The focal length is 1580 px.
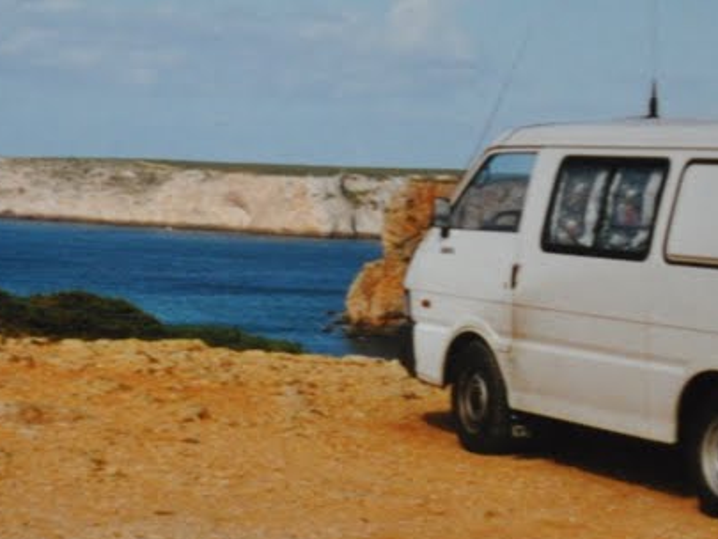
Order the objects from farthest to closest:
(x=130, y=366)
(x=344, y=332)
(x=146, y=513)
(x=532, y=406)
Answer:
(x=344, y=332) → (x=130, y=366) → (x=532, y=406) → (x=146, y=513)

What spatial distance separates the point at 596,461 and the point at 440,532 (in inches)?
115

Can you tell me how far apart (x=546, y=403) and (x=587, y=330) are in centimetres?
69

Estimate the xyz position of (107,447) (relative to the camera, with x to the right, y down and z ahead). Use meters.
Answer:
(-1.70, 1.21, 10.63)

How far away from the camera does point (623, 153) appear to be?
1042 cm

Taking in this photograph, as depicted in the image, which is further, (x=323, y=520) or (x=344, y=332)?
(x=344, y=332)

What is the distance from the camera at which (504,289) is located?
11.3 m

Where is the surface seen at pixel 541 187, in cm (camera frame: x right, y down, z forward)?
(126, -57, 1105)

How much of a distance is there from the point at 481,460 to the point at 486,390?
19.6 inches

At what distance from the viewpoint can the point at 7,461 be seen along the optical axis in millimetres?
9976

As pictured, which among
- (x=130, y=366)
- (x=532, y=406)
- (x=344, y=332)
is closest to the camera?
(x=532, y=406)

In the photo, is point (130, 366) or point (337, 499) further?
point (130, 366)

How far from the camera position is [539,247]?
36.0 feet

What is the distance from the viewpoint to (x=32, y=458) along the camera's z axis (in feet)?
33.3

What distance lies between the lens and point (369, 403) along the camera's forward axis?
13319mm

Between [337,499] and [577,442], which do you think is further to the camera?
[577,442]

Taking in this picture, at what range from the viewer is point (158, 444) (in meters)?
10.9

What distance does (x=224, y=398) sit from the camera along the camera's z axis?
12.8m

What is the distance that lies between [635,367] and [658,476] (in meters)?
1.30

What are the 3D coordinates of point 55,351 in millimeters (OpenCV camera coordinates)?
(-2694, 733, 13952)

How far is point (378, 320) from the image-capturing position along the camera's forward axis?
2991 inches

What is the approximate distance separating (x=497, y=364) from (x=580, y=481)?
1080 mm

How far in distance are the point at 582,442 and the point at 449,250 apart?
1.84 metres
